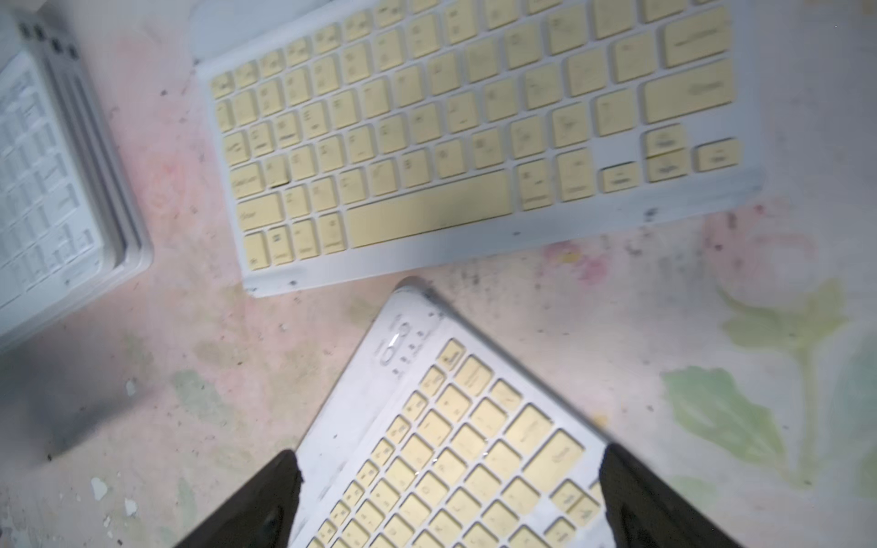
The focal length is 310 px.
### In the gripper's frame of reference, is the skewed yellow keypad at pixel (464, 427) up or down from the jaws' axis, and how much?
down: 47 mm

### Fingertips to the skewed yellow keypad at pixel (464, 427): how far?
70 mm

